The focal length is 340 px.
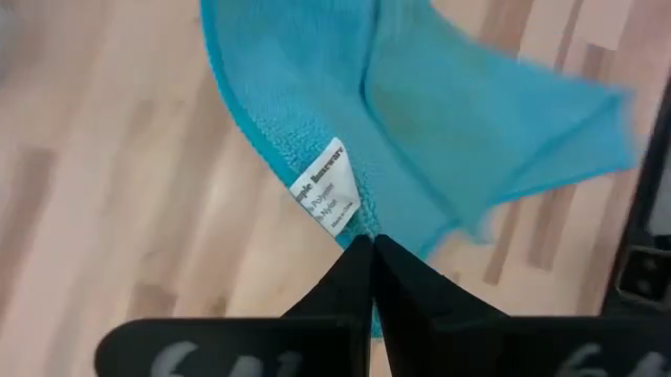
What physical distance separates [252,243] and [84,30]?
234 millimetres

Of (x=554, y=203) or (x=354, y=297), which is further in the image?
(x=554, y=203)

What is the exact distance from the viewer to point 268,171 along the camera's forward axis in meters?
0.295

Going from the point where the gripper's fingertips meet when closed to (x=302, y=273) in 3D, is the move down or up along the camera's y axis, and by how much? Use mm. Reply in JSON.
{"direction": "down", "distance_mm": 52}

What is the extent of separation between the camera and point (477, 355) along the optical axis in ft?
0.134

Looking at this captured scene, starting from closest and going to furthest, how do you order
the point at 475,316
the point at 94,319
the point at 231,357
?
1. the point at 231,357
2. the point at 475,316
3. the point at 94,319

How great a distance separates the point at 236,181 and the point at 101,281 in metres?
0.143

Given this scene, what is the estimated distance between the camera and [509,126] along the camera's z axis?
30.1 centimetres

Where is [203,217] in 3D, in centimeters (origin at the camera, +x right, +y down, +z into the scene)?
(-11.6, 2.2, 29.2)

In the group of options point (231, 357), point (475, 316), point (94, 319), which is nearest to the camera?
point (231, 357)

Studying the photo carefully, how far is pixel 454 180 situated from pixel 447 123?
0.051m

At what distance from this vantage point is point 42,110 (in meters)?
0.287

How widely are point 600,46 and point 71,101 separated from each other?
0.475 m

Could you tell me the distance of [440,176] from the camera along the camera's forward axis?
0.976 feet

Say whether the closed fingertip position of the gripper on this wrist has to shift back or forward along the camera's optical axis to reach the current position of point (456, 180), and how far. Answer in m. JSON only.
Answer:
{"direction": "forward", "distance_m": 0.189}

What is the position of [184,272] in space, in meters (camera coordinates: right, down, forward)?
(-0.133, 0.069, 0.291)

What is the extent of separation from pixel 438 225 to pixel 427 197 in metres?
0.027

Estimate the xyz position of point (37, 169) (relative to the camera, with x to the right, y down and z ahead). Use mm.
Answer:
(-257, -20, 286)

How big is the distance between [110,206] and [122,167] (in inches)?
1.40

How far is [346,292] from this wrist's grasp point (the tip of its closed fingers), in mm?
43

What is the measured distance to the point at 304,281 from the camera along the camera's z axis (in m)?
0.295

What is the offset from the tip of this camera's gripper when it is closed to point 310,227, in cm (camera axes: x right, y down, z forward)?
(-3.4, 1.2, 18.7)

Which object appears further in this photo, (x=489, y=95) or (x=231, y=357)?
(x=489, y=95)

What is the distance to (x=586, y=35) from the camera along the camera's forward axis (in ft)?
1.016

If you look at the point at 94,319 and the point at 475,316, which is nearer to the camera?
the point at 475,316

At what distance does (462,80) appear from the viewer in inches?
11.76

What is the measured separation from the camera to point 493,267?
0.989 ft
